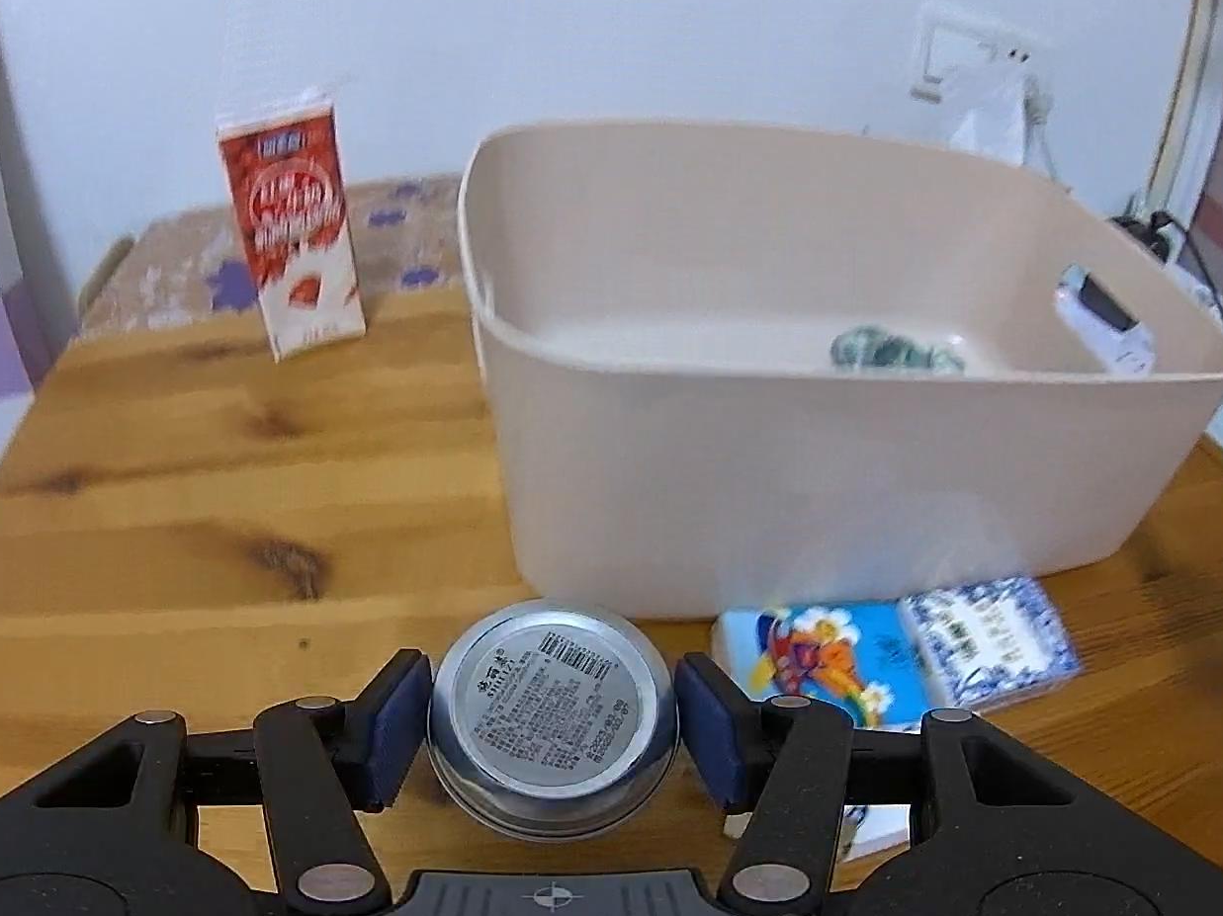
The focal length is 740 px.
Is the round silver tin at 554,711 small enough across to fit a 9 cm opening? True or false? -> True.
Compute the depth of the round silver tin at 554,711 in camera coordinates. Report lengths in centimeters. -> It's 12.7 cm away.
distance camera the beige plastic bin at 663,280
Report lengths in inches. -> It's about 13.8 in away.
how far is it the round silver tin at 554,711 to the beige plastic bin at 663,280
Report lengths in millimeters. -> roughly 272 mm
